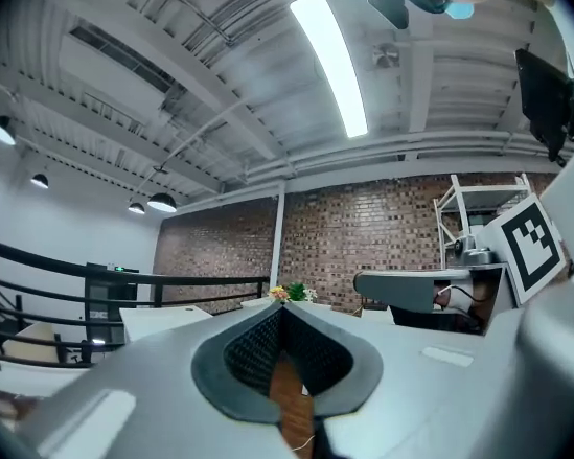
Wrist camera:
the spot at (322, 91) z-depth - 1.39 meters
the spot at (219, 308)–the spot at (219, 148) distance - 2.94 meters
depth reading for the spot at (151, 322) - 0.66 meters
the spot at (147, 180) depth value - 3.41 meters
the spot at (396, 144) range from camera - 1.55 meters
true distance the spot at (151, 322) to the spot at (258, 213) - 2.38 meters
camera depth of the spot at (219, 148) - 2.19 meters
